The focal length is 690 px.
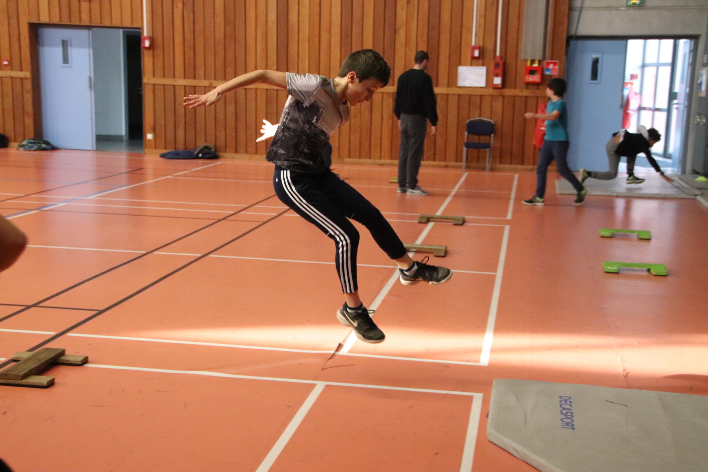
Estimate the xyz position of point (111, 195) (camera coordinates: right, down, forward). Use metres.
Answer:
(-3.04, -0.51, 8.62)

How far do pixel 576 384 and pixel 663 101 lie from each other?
13929 millimetres

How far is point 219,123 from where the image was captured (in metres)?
13.6

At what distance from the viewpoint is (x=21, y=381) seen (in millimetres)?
3004

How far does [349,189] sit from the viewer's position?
3406mm

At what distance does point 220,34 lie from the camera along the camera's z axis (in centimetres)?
1314

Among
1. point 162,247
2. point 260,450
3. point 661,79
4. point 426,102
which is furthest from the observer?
point 661,79

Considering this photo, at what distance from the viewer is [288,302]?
4379mm

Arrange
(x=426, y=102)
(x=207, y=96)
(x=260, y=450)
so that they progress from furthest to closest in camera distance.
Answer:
(x=426, y=102), (x=207, y=96), (x=260, y=450)

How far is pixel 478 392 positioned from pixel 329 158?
24.5ft

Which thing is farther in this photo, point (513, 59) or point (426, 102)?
point (513, 59)

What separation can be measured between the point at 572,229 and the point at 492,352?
3794 mm

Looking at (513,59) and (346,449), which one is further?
(513,59)

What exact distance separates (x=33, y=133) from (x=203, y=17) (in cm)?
435

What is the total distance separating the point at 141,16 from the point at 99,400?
1184 cm

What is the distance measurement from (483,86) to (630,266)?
7.85 metres

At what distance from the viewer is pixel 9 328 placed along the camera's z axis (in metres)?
3.75

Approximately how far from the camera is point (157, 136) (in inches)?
544

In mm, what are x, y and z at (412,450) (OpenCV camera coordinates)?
(215, 790, 2545)

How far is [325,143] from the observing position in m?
3.33

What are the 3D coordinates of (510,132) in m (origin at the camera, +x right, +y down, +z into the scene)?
(2.86, -1.90, 12.63)

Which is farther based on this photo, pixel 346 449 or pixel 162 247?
pixel 162 247

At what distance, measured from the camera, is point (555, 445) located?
250 centimetres
